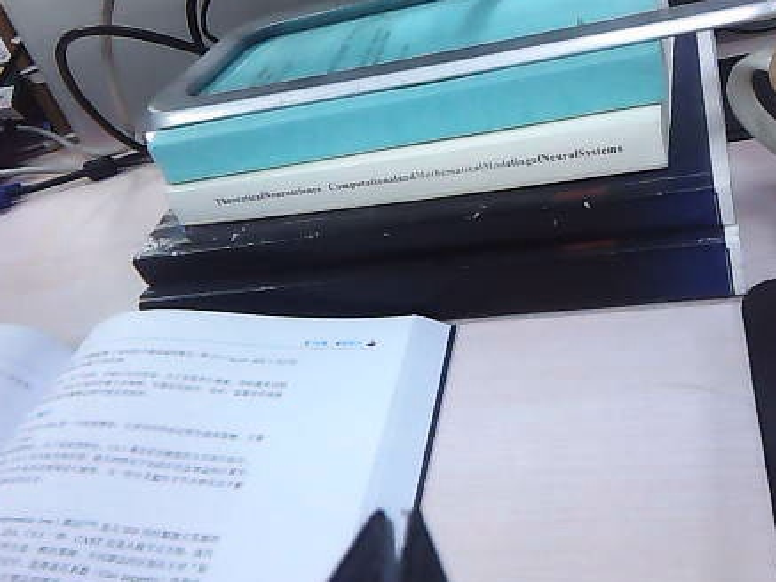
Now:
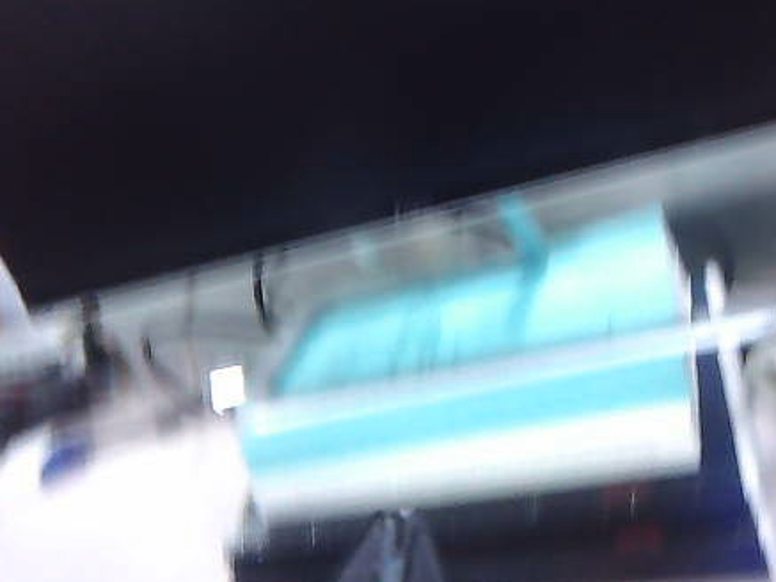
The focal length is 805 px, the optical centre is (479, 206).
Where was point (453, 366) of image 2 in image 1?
[397, 66]
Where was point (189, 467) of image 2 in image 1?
[118, 204]
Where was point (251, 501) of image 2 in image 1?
[168, 213]
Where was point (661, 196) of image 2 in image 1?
out of view
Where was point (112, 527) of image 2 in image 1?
[32, 256]
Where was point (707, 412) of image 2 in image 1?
[681, 121]
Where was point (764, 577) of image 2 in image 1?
[726, 285]
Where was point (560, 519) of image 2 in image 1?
[505, 223]
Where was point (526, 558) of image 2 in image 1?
[466, 264]
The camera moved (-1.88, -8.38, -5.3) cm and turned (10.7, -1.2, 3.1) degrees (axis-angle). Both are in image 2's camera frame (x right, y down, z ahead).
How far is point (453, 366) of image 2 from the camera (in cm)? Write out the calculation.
Match in image 1: (397, 66)
Lens distortion: small
With the camera's turn undone = (397, 66) rotated by (-10.7, 1.2, -3.1) degrees = (412, 222)
Shift in y = 222 - 366 = -144 px
Pixels from centre = 222 - 206 = 16 px
Depth = (focal length * move down - pixels from centre * move ahead) / shift = (805 * (-8.38) - 16 * (-5.3)) / (-144) = (-6745.9 - (-84.8)) / (-144) = -6661.1 / (-144) = 46.3 cm
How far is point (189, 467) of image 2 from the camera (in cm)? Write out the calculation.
Match in image 1: (118, 204)
Lens distortion: small
With the camera's turn undone = (118, 204) rotated by (-10.7, 1.2, -3.1) degrees = (136, 375)
Shift in y = 375 - 467 = -92 px
Pixels from centre = 375 - 206 = 169 px
Depth = (focal length * move down - pixels from centre * move ahead) / shift = (805 * (-8.38) - 169 * (-5.3)) / (-92) = (-6745.9 - (-895.7)) / (-92) = -5850.2 / (-92) = 63.6 cm
